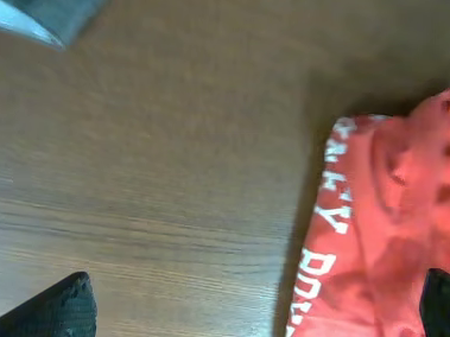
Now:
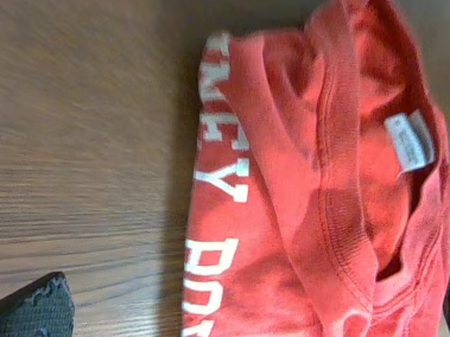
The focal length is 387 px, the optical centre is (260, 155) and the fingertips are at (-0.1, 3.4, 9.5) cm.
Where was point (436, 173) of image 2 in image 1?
out of view
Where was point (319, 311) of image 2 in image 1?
[382, 317]
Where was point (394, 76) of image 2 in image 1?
out of view
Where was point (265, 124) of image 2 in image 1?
[363, 188]
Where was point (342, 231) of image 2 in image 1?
[408, 269]
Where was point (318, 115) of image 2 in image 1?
[404, 186]
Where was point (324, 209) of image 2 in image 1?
[398, 251]
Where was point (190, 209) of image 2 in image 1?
[308, 229]
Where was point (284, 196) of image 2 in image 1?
[369, 237]
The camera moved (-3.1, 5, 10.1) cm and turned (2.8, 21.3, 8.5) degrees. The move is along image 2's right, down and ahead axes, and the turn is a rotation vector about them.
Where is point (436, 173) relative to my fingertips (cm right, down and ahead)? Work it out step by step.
Same point in image 1: out of view, so can't triangulate
Depth by eye: about 23.5 cm
Right of the camera = (x - centre x) * depth / focal length = (436 - 260) * 23.5 / 387 = 10.7 cm
Down from the camera = (y - centre y) * depth / focal length = (173 - 155) * 23.5 / 387 = 1.1 cm
From the fingertips = (right, down, depth) - fingertips = (10.7, 1.1, 23.5) - (-0.1, 3.4, 9.5) = (10.8, -2.3, 14.0) cm
Would closing now pinch that exact spot? no
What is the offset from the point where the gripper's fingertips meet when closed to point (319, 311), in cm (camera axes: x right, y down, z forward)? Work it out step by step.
Same point in image 1: (382, 317)
Lens distortion: small
Without the rotation = (382, 317) rotated by (-2.8, -21.3, -8.5) degrees = (259, 321)
Parallax in x = 259 - 319 = -60 px
Pixels from centre = 259 - 260 = -1 px
Depth = (focal length * move right - pixels from centre * move ahead) / parallax = (387 * (-3.1) - (-1) * 10.1) / (-60) = (-1199.7 - (-10.1)) / (-60) = -1189.6 / (-60) = 19.8 cm
Right of the camera = (x - centre x) * depth / focal length = (319 - 260) * 19.8 / 387 = 3.0 cm
Down from the camera = (y - centre y) * depth / focal length = (311 - 155) * 19.8 / 387 = 8.0 cm
From the fingertips = (right, down, depth) - fingertips = (3.0, 8.0, 19.8) - (-0.1, 3.4, 9.5) = (3.1, 4.6, 10.3) cm
Would closing now pinch that exact spot? no
